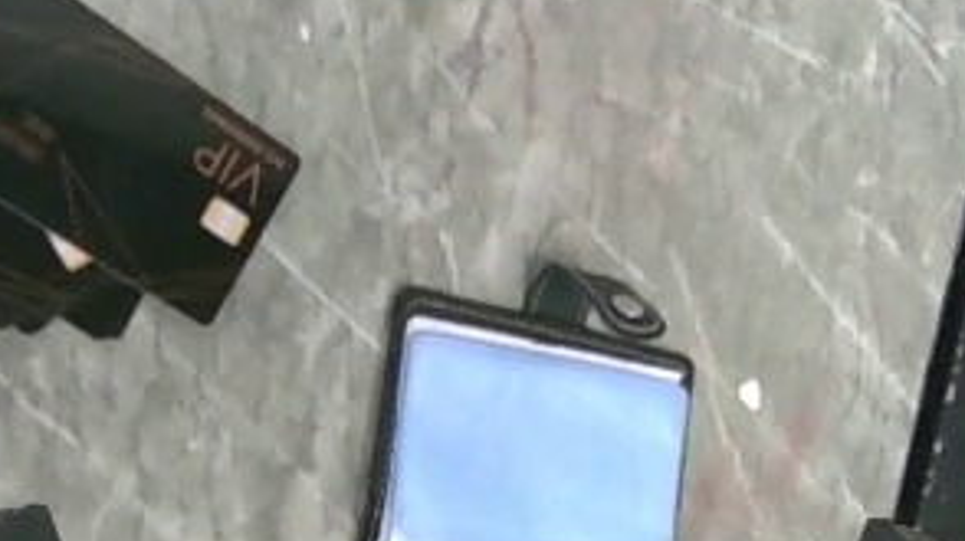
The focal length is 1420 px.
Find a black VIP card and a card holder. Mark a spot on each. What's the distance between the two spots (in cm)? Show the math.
Black VIP card: at (64, 126), depth ~ 34.7 cm
Card holder: at (526, 470), depth ~ 40.5 cm
Gap in the image plane ~ 14.4 cm
Depth gap = 40.5 - 34.7 = 5.8 cm
Total distance = sqrt(gap in the image plane**2 + depth gap**2) = sqrt(14.4**2 + 5.8**2) = 15.5 cm
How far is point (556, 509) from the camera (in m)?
0.409
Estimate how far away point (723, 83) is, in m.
0.460
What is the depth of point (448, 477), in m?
0.393
